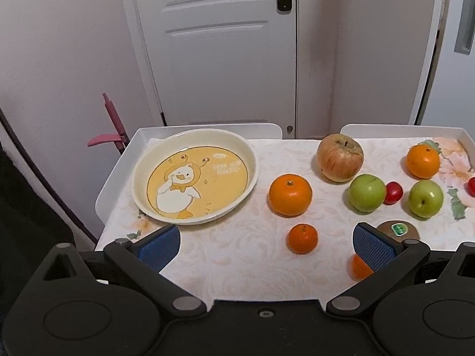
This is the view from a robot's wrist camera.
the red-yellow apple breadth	69mm
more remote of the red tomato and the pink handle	The pink handle
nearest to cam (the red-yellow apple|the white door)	The red-yellow apple
